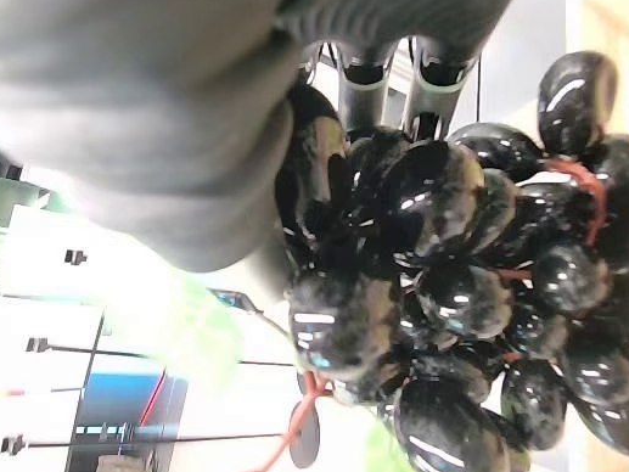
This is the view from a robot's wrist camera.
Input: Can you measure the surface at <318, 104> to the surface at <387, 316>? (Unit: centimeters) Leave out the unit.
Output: 5.1
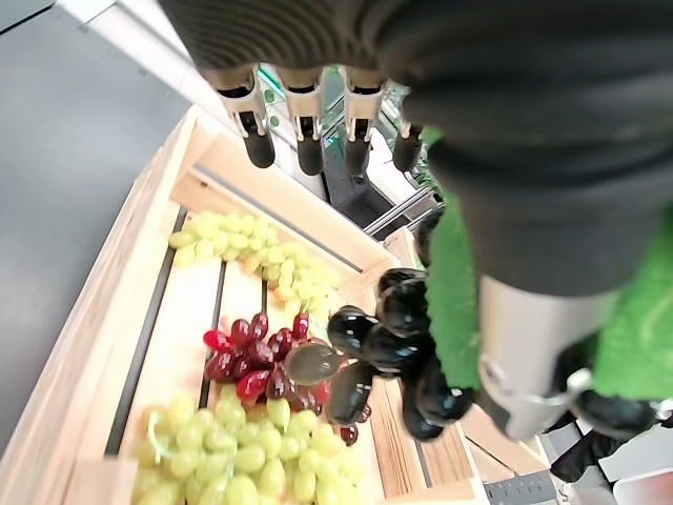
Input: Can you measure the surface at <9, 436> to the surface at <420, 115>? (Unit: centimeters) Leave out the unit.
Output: 33.2
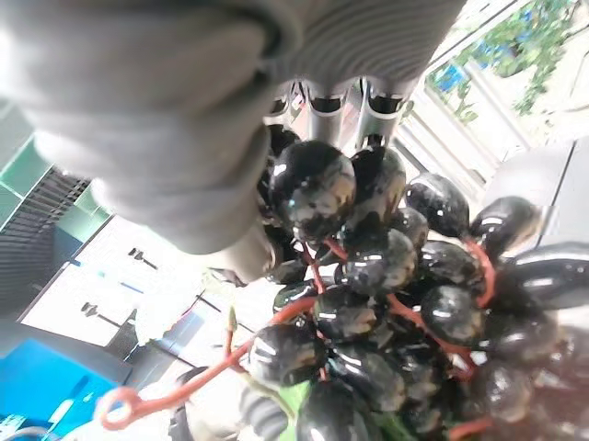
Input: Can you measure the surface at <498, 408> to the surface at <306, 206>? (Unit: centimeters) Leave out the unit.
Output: 8.7
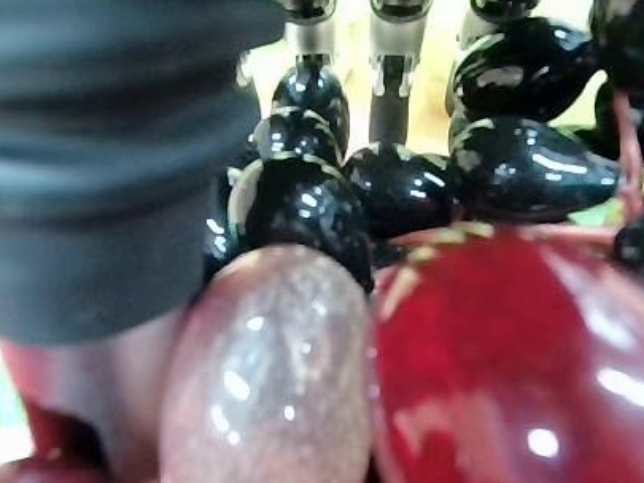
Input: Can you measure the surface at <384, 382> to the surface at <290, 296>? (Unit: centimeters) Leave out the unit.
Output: 1.7
